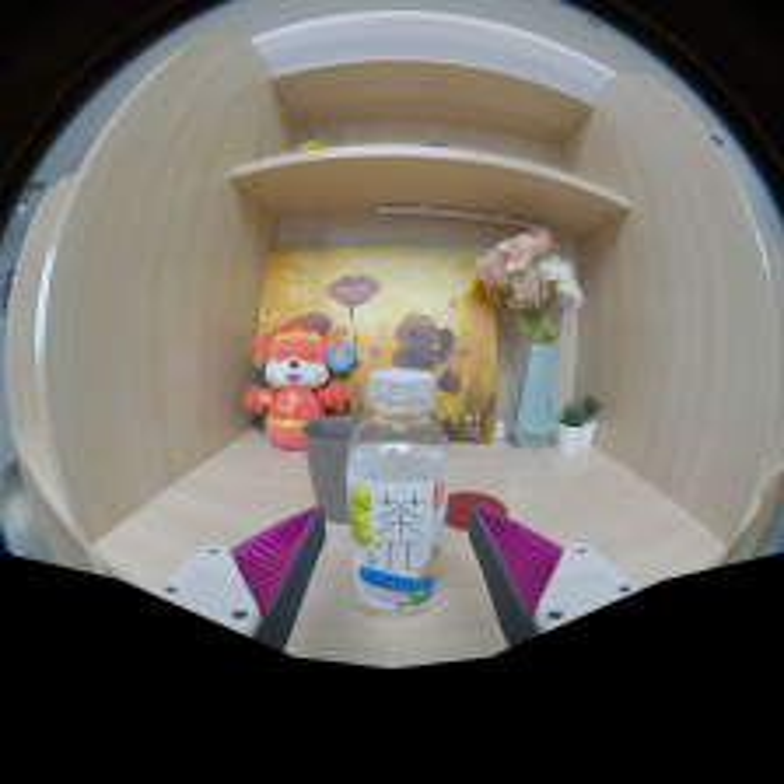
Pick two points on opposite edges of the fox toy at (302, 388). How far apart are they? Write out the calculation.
Physical size: about 13.5 cm
Edge pixels: (270, 382), (345, 396)
Apparent size = sqrt((345 - 270)^2 + (396 - 382)^2) = 76 px
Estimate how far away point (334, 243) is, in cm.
64.2
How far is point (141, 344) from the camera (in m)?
0.278
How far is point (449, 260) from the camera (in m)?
0.598
